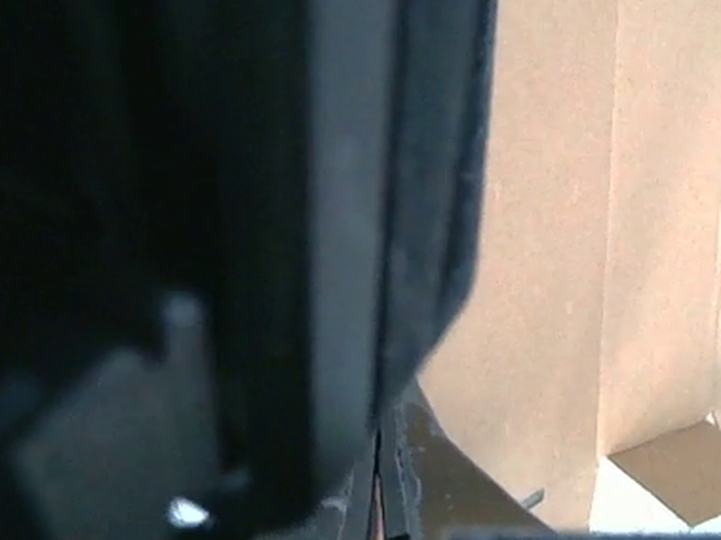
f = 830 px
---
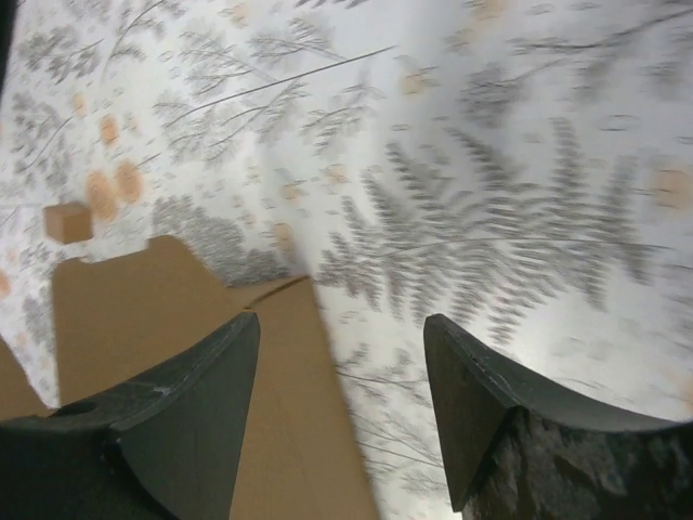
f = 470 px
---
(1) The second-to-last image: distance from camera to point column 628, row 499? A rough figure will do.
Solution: About 27 cm.
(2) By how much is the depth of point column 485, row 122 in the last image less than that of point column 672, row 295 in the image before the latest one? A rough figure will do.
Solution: 8 cm.
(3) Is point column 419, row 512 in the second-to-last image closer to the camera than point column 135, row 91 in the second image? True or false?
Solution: True.
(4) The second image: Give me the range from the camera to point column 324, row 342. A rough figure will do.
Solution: About 27 cm.
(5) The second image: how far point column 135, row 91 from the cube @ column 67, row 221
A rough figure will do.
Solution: About 12 cm.
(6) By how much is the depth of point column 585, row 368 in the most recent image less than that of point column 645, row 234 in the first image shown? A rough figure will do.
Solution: 7 cm.
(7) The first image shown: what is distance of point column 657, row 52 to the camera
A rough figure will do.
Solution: About 25 cm.
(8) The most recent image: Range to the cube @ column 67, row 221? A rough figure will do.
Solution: About 35 cm.
